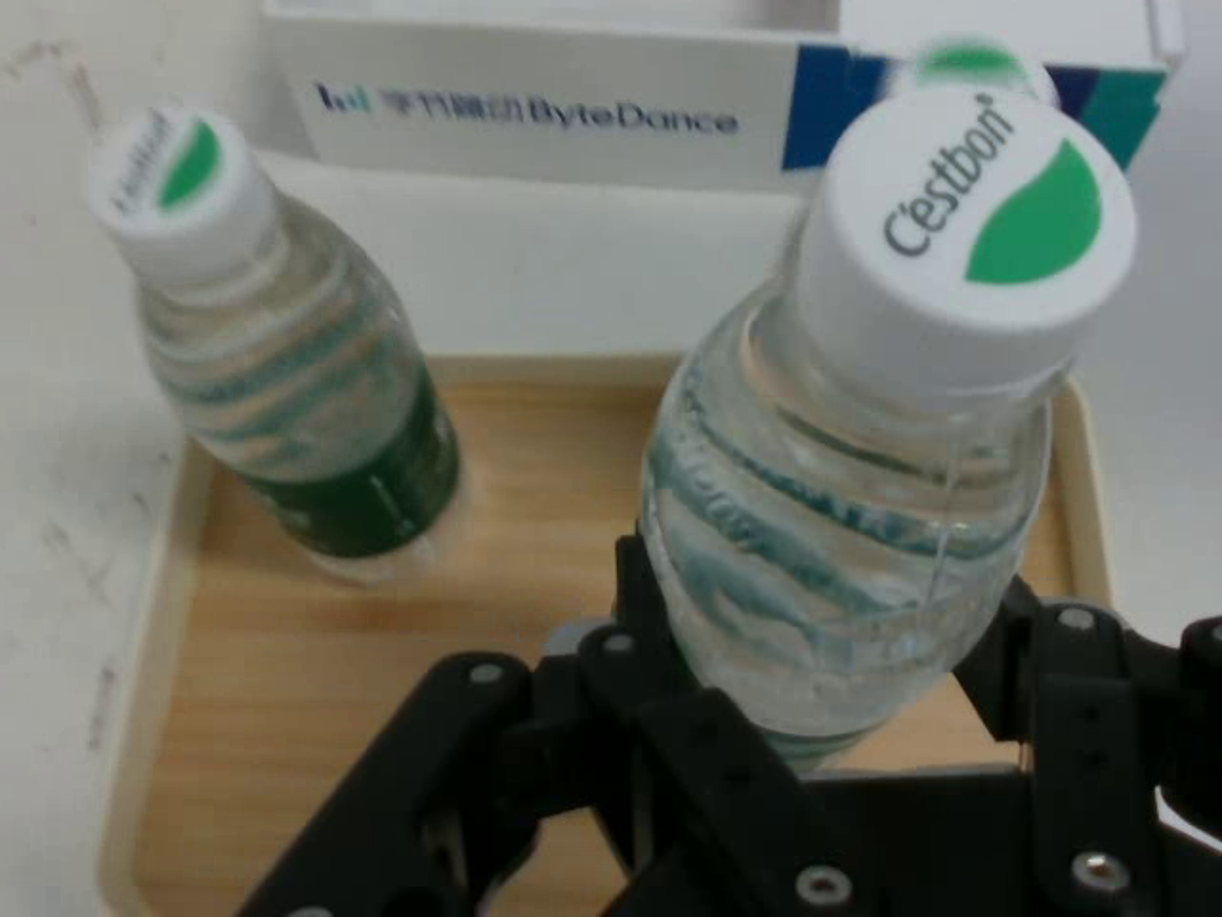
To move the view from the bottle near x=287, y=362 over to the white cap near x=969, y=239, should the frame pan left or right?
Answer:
right
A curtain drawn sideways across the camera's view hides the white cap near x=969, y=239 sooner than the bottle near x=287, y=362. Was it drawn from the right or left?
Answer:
right
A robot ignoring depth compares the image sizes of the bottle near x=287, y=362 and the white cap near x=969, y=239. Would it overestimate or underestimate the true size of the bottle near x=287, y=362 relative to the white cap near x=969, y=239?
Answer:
underestimate
